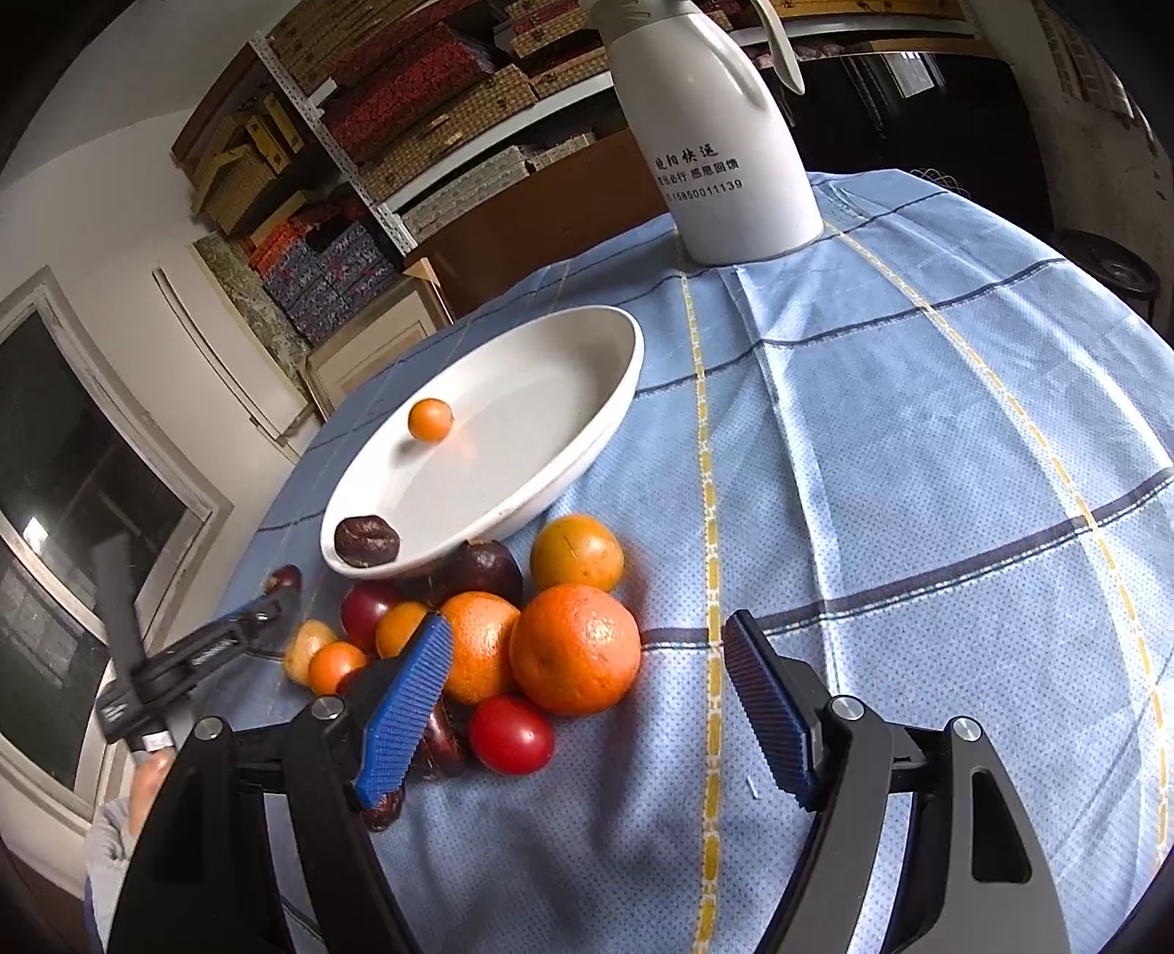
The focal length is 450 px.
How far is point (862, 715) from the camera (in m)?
0.066
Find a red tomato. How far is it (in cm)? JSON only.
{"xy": [511, 733], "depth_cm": 13.4}
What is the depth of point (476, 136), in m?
0.858
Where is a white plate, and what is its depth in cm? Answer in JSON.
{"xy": [540, 398], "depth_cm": 31.9}
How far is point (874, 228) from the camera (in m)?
0.278
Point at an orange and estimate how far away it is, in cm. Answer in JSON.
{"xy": [577, 641], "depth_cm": 13.4}
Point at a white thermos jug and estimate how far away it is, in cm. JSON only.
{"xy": [706, 124], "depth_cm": 25.2}
